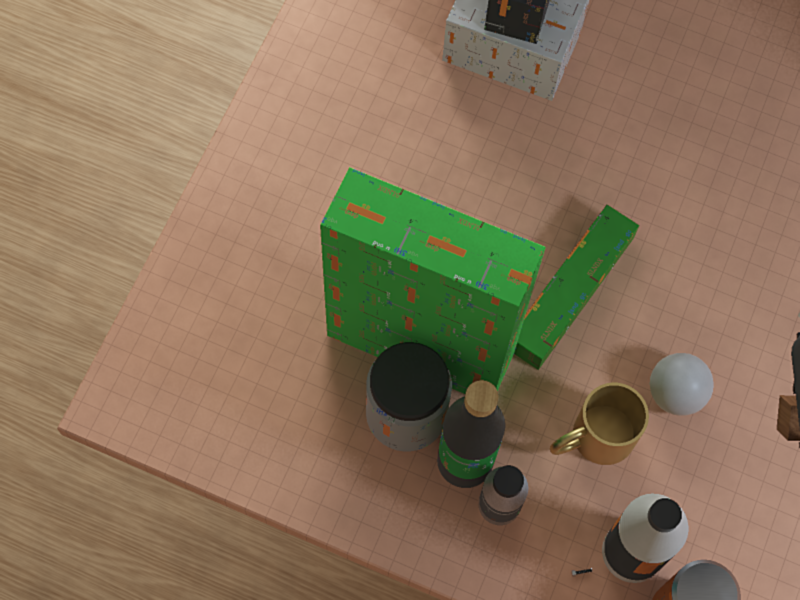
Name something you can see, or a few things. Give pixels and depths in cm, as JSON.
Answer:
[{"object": "box", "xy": [574, 285], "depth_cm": 160.4}, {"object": "ball", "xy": [681, 384], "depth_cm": 153.9}]

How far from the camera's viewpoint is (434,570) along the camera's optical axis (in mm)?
1528

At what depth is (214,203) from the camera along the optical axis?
1670mm

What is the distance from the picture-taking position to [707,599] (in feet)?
4.602

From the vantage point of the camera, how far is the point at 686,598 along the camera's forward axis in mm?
1402

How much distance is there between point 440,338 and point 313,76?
421 mm

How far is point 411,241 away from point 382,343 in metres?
0.250

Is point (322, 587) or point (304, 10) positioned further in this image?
point (322, 587)

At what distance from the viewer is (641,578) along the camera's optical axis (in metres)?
1.506

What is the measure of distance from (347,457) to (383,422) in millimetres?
95

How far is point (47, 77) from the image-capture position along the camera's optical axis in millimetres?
2500

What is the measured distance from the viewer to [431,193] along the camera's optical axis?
5.515 ft

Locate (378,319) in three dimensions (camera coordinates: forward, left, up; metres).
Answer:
(1.498, 0.022, -0.020)

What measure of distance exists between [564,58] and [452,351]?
390 millimetres

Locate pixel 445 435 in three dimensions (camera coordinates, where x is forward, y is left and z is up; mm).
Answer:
(1443, -44, -132)

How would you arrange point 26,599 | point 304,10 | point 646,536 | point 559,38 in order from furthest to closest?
point 26,599 → point 304,10 → point 559,38 → point 646,536

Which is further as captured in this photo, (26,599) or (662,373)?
(26,599)

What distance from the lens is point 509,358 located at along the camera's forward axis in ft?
5.093
